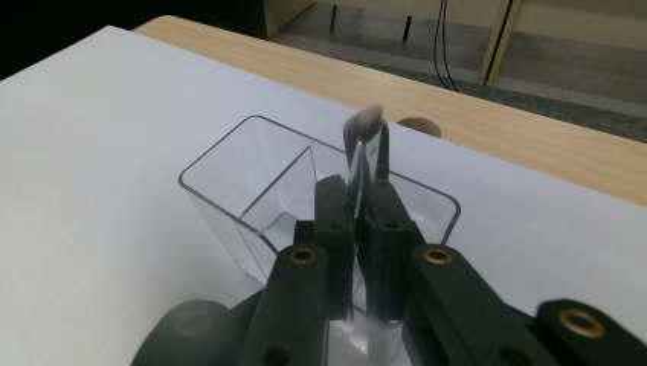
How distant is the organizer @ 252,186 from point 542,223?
21.2 centimeters
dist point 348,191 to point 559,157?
30.1 centimeters
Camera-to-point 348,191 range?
9.9 centimeters
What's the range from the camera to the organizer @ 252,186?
20.9 centimeters
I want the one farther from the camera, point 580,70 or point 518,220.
point 580,70
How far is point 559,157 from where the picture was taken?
30.9 centimeters
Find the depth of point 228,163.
19.1 centimeters
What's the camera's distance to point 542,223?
24.4 centimeters
